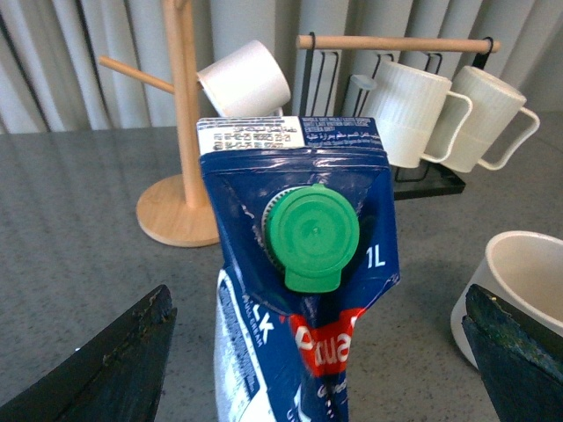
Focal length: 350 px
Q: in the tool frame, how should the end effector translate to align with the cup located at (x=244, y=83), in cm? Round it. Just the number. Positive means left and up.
4, 2
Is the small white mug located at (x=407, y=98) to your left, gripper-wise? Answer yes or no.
no
